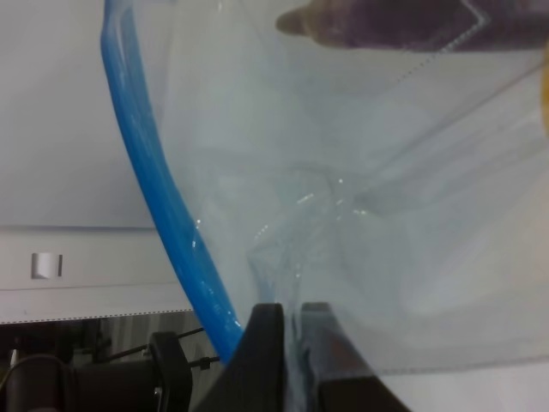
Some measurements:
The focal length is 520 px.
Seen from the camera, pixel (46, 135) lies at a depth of 83.5 cm.
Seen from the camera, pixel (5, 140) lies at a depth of 82.8 cm.
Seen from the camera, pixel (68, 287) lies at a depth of 142.8 cm.
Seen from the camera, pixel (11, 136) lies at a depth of 82.5 cm.
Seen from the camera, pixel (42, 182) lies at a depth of 89.8 cm.
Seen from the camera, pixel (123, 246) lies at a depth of 142.4 cm.
